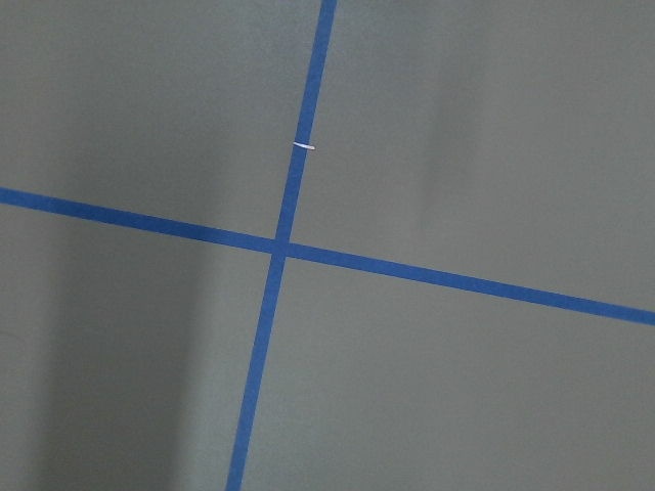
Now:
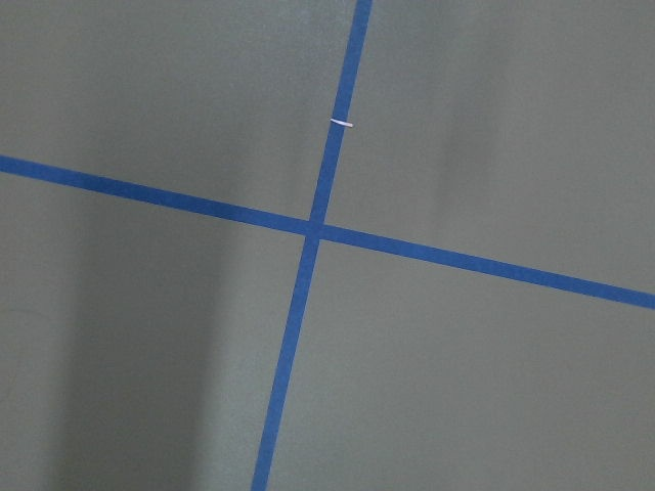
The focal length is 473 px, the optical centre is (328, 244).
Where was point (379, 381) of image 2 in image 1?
[345, 391]
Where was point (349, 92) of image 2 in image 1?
[311, 117]
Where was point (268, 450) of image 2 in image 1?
[240, 462]
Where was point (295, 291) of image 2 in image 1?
[263, 307]
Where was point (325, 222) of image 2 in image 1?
[291, 240]
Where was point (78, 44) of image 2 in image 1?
[48, 75]
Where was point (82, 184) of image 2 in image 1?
[54, 209]
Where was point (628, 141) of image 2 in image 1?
[576, 158]
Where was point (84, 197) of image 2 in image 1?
[56, 221]
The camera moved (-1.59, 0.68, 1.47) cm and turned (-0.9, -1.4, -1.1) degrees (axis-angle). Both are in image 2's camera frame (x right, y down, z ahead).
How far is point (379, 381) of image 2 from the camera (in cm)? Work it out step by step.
In image 1: (345, 391)
Lens distortion: small
Without the rotation = (345, 391) rotated by (0.9, 1.4, 1.1) degrees = (354, 383)
Parallax in x = 354 - 379 = -25 px
Pixels from centre = 354 - 328 = 26 px
Depth = (focal length × move right - pixels from centre × move ahead) / parallax = (473 × (-1.59) - 26 × 1.47) / (-25) = (-752.07 - 38.22) / (-25) = -790.29 / (-25) = 31.6 cm
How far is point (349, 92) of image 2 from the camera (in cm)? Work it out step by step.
In image 1: (311, 117)
Lens distortion: small
Without the rotation = (311, 117) rotated by (0.9, 1.4, 1.1) degrees = (325, 109)
Parallax in x = 325 - 349 = -24 px
Pixels from centre = 325 - 328 = -3 px
Depth = (focal length × move right - pixels from centre × move ahead) / parallax = (473 × (-1.59) - (-3) × 1.47) / (-24) = (-752.07 - (-4.41)) / (-24) = -747.66 / (-24) = 31.2 cm
